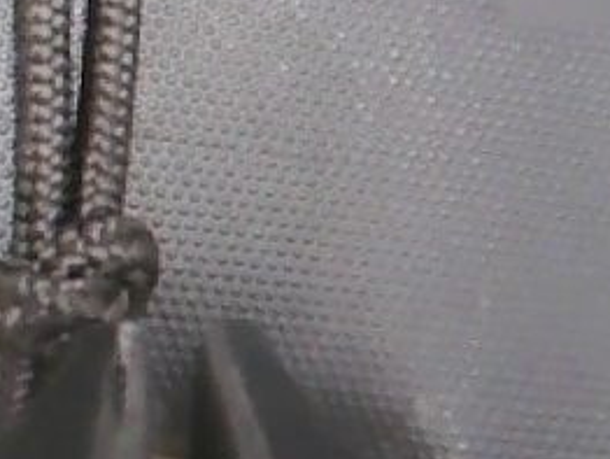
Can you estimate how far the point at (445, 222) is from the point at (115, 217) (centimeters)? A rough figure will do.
4 centimeters

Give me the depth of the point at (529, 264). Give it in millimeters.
It's 148 millimeters away.

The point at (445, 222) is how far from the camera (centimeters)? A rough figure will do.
Depth: 15 centimeters.

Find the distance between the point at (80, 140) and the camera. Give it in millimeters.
Somewhere near 132 millimeters.

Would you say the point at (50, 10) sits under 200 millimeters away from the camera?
yes

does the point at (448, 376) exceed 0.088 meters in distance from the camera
yes

